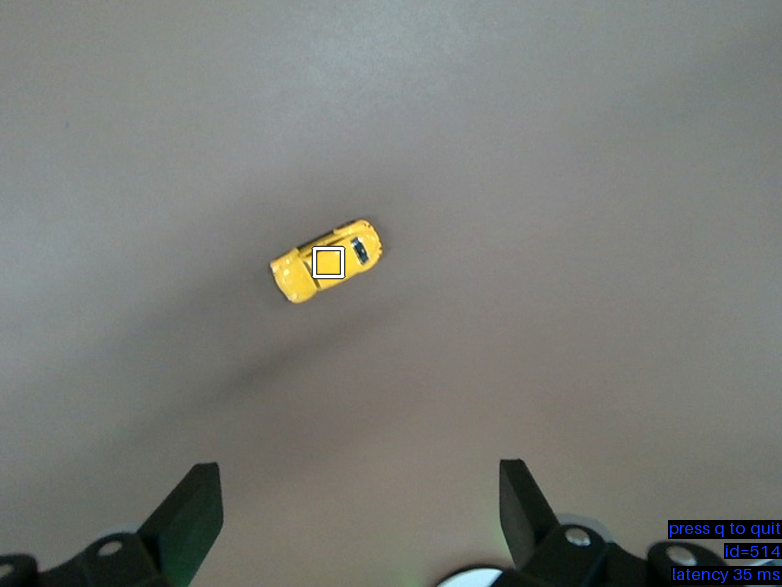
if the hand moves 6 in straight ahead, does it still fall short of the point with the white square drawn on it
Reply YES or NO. YES
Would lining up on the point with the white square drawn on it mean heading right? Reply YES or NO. NO
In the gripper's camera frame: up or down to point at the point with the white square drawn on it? up
